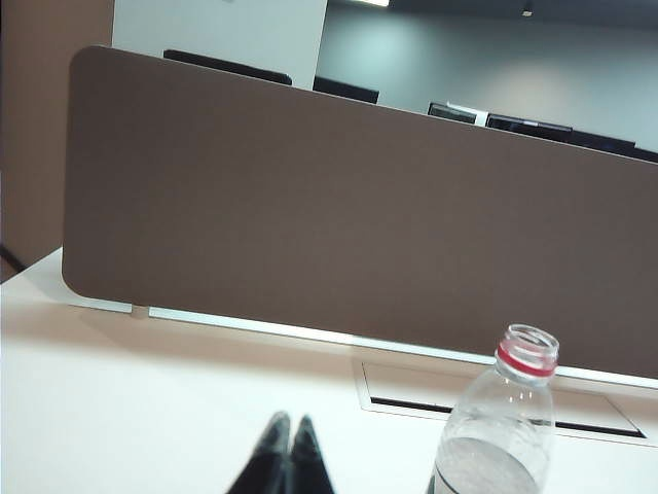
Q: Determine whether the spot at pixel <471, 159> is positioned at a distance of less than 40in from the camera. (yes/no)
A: Yes.
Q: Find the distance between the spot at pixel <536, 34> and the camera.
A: 416.7cm.
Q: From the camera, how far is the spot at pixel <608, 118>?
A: 418.3cm.
